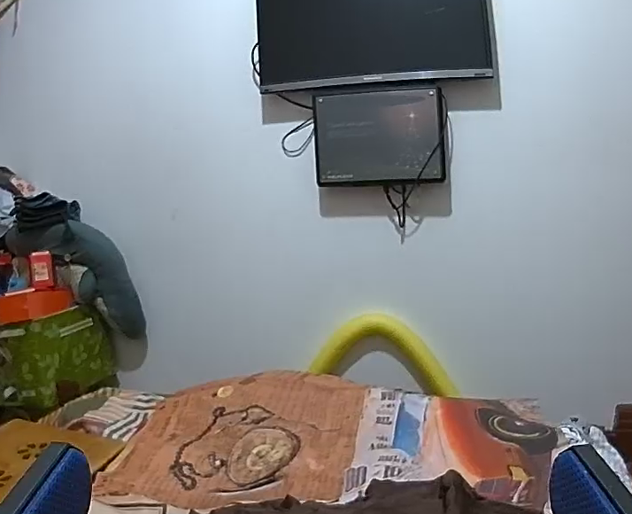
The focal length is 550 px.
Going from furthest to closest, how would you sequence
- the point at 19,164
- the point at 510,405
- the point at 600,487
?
1. the point at 19,164
2. the point at 510,405
3. the point at 600,487

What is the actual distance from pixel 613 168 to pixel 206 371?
5.056ft

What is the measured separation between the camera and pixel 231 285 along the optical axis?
186.2 centimetres

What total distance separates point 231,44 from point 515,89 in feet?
3.094

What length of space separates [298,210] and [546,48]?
3.129 ft

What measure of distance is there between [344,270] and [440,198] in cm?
38.1

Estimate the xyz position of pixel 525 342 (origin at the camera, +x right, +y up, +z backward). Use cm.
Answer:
(66.1, -26.2, -162.8)

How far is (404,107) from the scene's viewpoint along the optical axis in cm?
156.9

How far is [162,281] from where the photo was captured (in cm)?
193.0

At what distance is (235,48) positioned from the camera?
176.6cm

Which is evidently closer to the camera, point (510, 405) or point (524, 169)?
point (510, 405)

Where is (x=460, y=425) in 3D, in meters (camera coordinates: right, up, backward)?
(0.248, -0.284, -0.880)

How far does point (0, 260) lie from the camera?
1.807m

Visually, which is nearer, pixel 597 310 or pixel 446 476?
pixel 446 476

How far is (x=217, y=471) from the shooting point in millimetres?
845

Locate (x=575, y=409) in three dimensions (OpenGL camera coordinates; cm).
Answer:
(85.4, -48.7, -160.4)

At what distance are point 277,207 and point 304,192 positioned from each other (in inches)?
4.15

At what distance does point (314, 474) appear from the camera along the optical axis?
2.544 ft

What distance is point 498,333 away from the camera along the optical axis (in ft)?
5.404

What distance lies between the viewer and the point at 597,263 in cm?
154.3

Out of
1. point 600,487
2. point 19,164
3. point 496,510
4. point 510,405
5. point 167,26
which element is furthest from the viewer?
point 19,164

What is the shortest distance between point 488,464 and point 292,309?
110.7 cm
